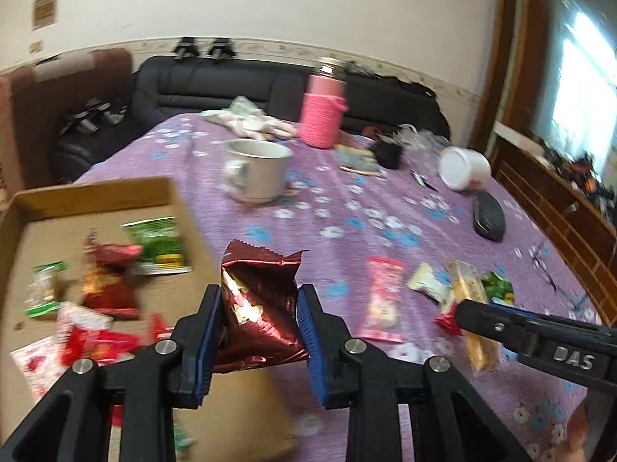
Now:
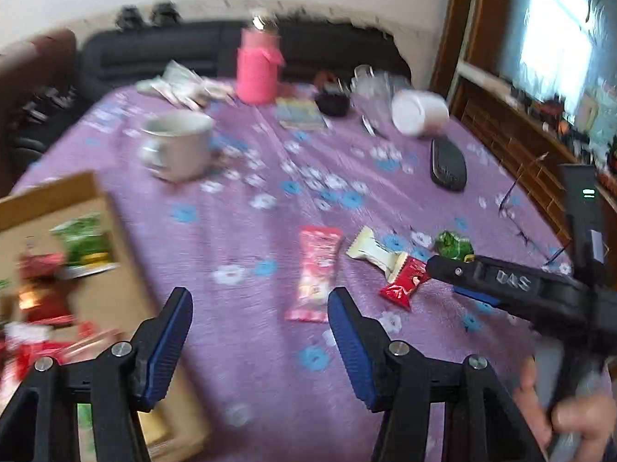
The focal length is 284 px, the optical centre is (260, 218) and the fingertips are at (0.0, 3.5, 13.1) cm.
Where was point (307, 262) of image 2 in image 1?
[376, 287]
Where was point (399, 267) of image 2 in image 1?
[450, 300]
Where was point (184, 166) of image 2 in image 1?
[261, 189]
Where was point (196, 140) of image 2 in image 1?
[276, 167]
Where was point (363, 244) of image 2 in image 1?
[422, 277]
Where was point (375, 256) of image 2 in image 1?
[433, 288]
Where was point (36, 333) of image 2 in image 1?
[94, 320]
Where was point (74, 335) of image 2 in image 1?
[140, 330]
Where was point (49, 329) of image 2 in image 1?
[108, 319]
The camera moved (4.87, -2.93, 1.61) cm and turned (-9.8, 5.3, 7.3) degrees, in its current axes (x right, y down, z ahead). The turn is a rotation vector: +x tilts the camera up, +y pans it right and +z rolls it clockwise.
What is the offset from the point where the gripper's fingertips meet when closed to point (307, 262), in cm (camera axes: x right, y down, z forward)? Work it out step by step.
In image 1: (376, 287)
Lens distortion: too large to triangulate
Depth by eye ≈ 24.0 cm
Right of the camera = (x − centre x) × depth ÷ focal length = (307 − 260) × 24.0 ÷ 284 = 4.0 cm
Down from the camera = (y − centre y) × depth ÷ focal length = (262 − 218) × 24.0 ÷ 284 = 3.7 cm
From the fingertips = (right, down, depth) − fingertips = (4.0, 3.7, 24.0) − (0.0, 3.5, 13.1) = (4.0, 0.2, 10.9) cm
Between the fingers? no
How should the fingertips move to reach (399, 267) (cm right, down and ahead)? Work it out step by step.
In image 1: (450, 300)
Lens distortion: too large to triangulate
Depth by eye ≈ 24.8 cm
Right of the camera ≈ 13.4 cm
Down from the camera ≈ 4.8 cm
From the fingertips = (right, down, depth) − fingertips = (13.4, 4.8, 24.8) − (0.0, 3.5, 13.1) = (13.4, 1.3, 11.7) cm
Between the fingers? no
